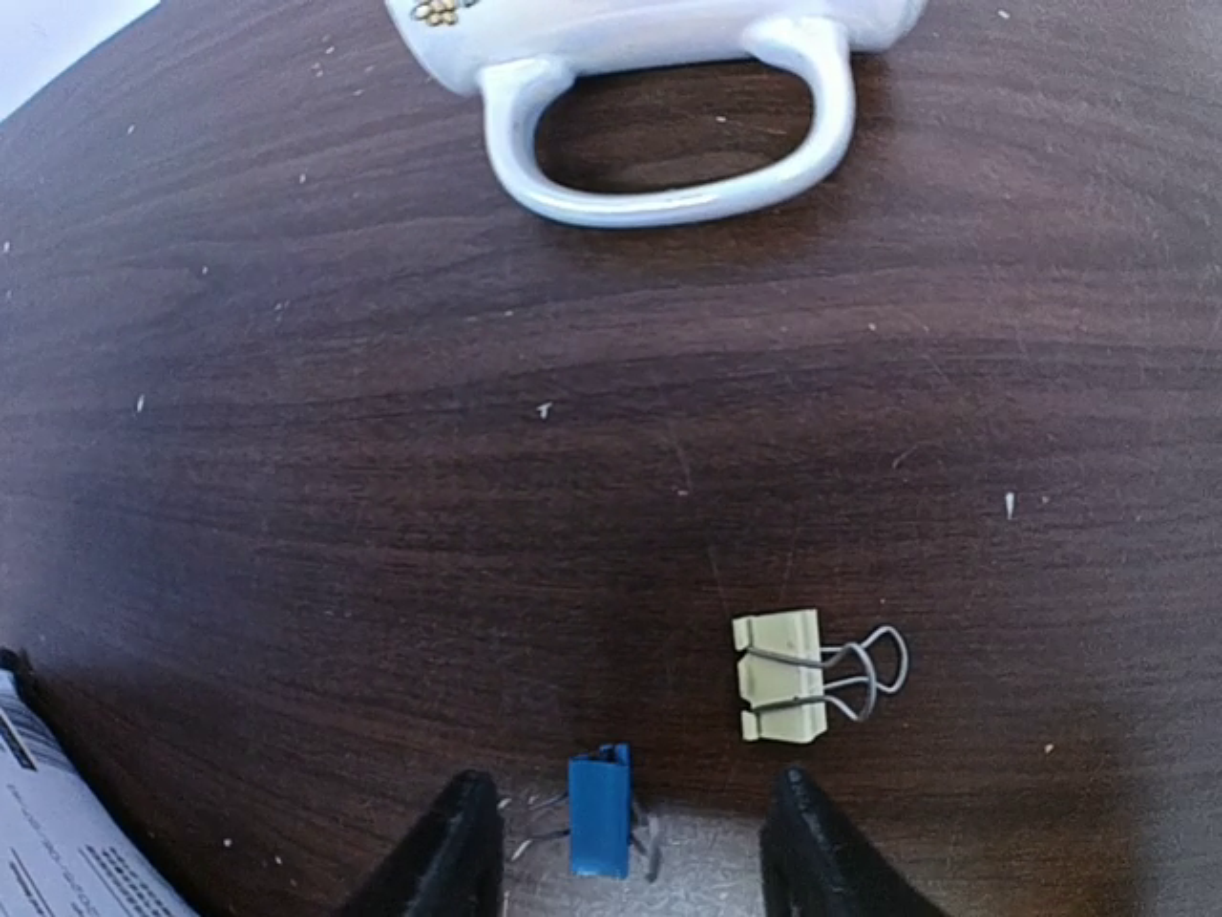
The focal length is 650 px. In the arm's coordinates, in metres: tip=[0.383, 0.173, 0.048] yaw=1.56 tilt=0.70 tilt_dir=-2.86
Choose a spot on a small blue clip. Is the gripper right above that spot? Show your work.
Small blue clip: pixel (600, 778)
Spot straight below the gripper: (672, 754)
Gap right in the image ≈ -0.011 m
Gap up in the image ≈ -0.002 m
Image right, in the arm's axes = (cos(yaw), sin(yaw)) = (cos(1.56), sin(1.56)) = (0.011, 1.000)
Image up, in the arm's axes = (-sin(yaw), cos(yaw)) = (-1.000, 0.011)
Move = gap right * image right + gap up * image up = -0.011 * (0.011, 1.000) + (-0.002) * (-1.000, 0.011) = (0.002, -0.011) m
Goal = tip + move = (0.383, 0.173) + (0.002, -0.011) = (0.385, 0.162) m
Distance to move = sqrt(0.002^2 + (-0.011)^2) = 0.011 m
Lined up (within 0.02 m)? 0.011 < 0.02, so yes
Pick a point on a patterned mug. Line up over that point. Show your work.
Patterned mug: pixel (516, 52)
Spot straight below the gripper: (672, 754)
Gap right in the image ≈ -0.023 m
Gap up in the image ≈ 0.152 m
Image right, in the arm's axes = (cos(yaw), sin(yaw)) = (cos(1.56), sin(1.56)) = (0.011, 1.000)
Image up, in the arm's axes = (-sin(yaw), cos(yaw)) = (-1.000, 0.011)
Move = gap right * image right + gap up * image up = -0.023 * (0.011, 1.000) + 0.152 * (-1.000, 0.011) = (-0.152, -0.021) m
Goal = tip + move = (0.383, 0.173) + (-0.152, -0.021) = (0.231, 0.152) m
Distance to move = sqrt((-0.152)^2 + (-0.021)^2) = 0.153 m
Lined up already (within 0.02 m)? 0.153 >= 0.02, so no
